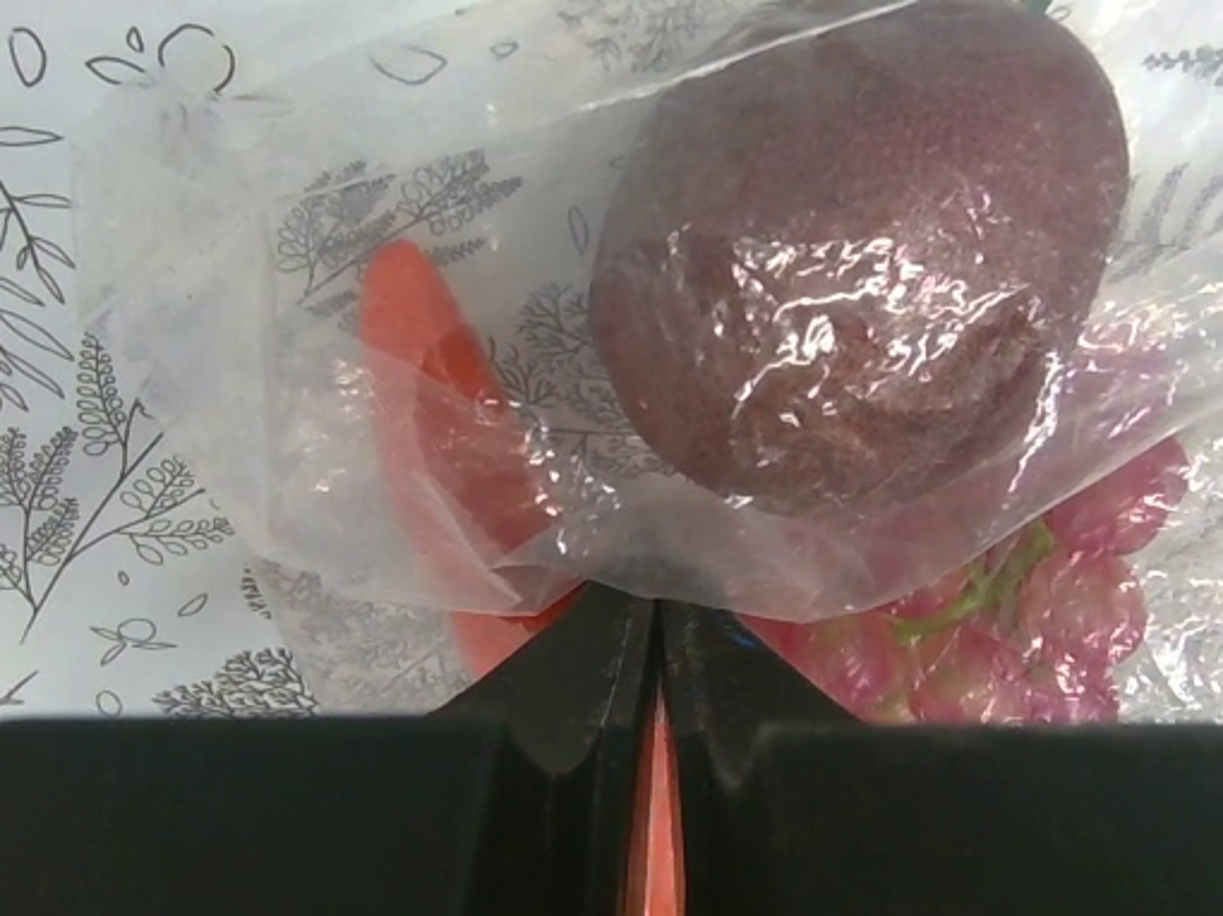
**From this photo, how wide is the dark purple round fruit?**
6.2 cm

